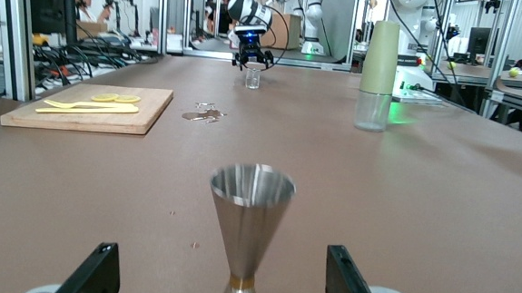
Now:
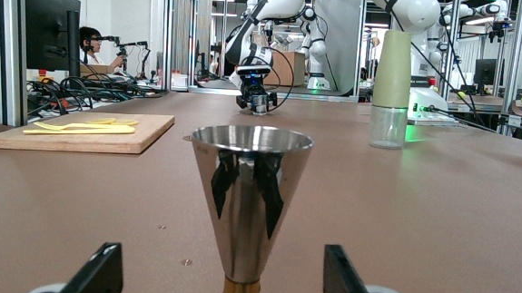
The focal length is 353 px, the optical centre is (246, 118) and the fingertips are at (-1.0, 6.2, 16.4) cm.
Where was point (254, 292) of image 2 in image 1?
[251, 283]
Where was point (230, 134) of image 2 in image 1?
[236, 180]
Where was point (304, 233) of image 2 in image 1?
[294, 220]
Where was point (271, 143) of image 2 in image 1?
[265, 191]
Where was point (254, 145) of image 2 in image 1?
[253, 194]
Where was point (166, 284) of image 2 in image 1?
[179, 264]
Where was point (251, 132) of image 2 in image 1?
[252, 177]
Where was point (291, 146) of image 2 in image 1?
[279, 195]
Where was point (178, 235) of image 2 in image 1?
[186, 220]
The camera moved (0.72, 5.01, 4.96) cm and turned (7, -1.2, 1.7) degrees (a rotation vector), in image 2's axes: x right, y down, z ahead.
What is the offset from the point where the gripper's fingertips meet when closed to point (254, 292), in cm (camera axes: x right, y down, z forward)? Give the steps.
Same point in image 1: (251, 283)
Lens distortion: small
Without the rotation = (251, 283) rotated by (-7, 1.2, -1.7) degrees = (265, 339)
Shift in y = 339 − 292 = 47 px
Pixels from centre = 339 − 118 = 221 px
Depth = (focal length × move down − pixels from centre × move ahead) ÷ shift = (353 × 5.01 − 221 × 4.96) ÷ 47 = (1768.53 − 1096.16) ÷ 47 = 672.37 ÷ 47 = 14.3 cm
Right of the camera = (x − centre x) × depth ÷ focal length = (254 − 246) × 14.3 ÷ 353 = 0.3 cm
Down from the camera = (y − centre y) × depth ÷ focal length = (292 − 118) × 14.3 ÷ 353 = 7.0 cm
Offset = (right, down, depth) − fingertips = (0.3, 7.0, 14.3) − (-1.0, 6.2, 16.4) = (1.3, 0.8, -2.1) cm
Is that point where the fingertips would close? yes
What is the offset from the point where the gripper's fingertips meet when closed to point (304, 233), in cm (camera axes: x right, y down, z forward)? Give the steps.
Same point in image 1: (294, 220)
Lens distortion: small
Without the rotation = (294, 220) rotated by (-7, 1.2, -1.7) degrees = (308, 267)
Shift in y = 267 − 233 = 34 px
Pixels from centre = 267 − 118 = 149 px
Depth = (focal length × move down − pixels from centre × move ahead) ÷ shift = (353 × 5.01 − 149 × 4.96) ÷ 34 = (1768.53 − 739.04) ÷ 34 = 1029.49 ÷ 34 = 30.3 cm
Right of the camera = (x − centre x) × depth ÷ focal length = (304 − 246) × 30.3 ÷ 353 = 5.0 cm
Down from the camera = (y − centre y) × depth ÷ focal length = (233 − 118) × 30.3 ÷ 353 = 9.9 cm
Offset = (right, down, depth) − fingertips = (5.0, 9.9, 30.3) − (-1.0, 6.2, 16.4) = (6.0, 3.7, 13.9) cm
Is that point where the fingertips would close? no
